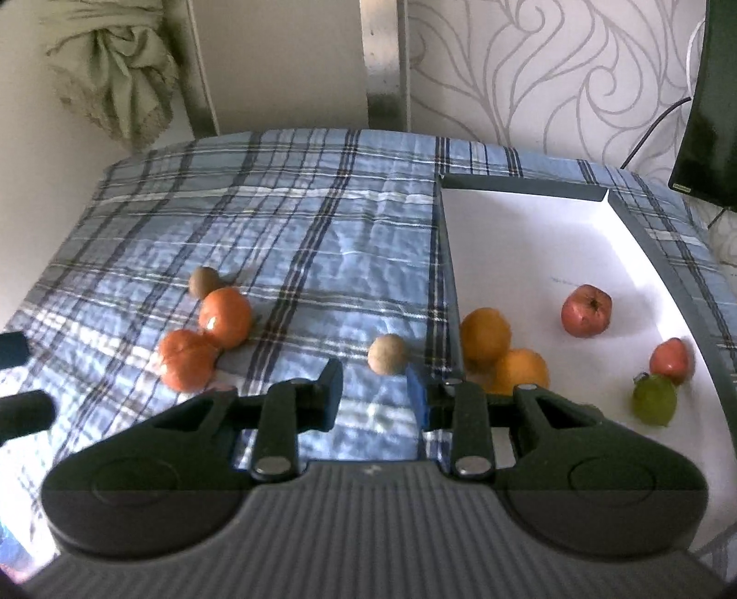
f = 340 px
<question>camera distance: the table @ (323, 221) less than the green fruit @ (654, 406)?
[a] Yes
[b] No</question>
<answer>b</answer>
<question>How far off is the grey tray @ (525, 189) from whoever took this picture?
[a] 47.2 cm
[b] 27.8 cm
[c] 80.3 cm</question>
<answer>b</answer>
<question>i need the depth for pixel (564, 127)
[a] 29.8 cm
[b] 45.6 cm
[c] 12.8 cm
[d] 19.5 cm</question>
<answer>b</answer>
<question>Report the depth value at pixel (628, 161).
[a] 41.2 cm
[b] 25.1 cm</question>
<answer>a</answer>
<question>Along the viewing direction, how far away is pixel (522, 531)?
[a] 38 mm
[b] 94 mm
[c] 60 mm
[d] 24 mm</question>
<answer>a</answer>
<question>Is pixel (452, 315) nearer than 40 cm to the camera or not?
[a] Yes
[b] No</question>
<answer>a</answer>
